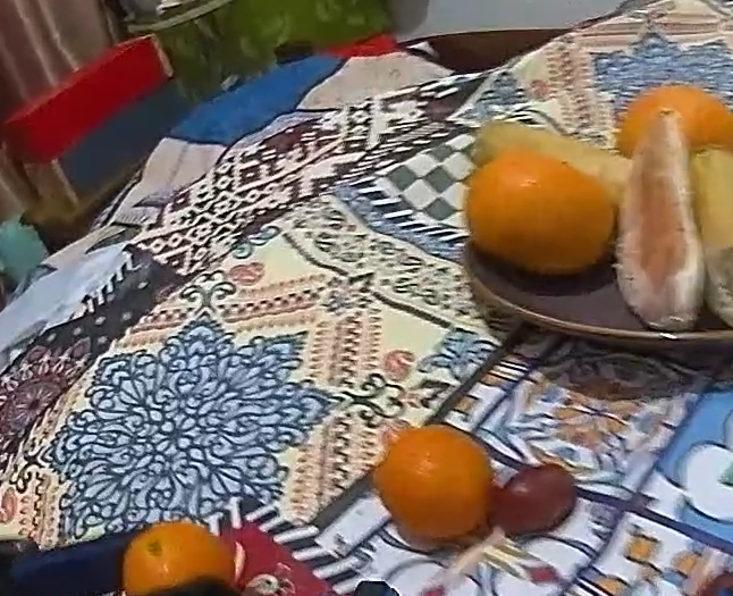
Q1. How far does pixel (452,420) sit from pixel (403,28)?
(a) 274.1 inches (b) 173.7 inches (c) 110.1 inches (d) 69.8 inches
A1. (d) 69.8 inches

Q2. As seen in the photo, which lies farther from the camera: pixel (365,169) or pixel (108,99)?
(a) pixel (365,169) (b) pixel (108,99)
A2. (b) pixel (108,99)

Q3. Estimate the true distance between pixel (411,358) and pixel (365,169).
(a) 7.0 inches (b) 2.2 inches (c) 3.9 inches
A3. (a) 7.0 inches

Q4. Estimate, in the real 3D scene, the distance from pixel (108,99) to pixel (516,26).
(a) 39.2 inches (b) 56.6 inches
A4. (a) 39.2 inches

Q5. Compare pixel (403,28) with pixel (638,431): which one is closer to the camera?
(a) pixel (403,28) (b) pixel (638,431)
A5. (b) pixel (638,431)

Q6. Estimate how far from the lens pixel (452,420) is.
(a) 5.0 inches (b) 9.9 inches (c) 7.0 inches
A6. (b) 9.9 inches

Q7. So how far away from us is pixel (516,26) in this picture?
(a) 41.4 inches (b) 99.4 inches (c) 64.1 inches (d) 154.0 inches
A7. (c) 64.1 inches

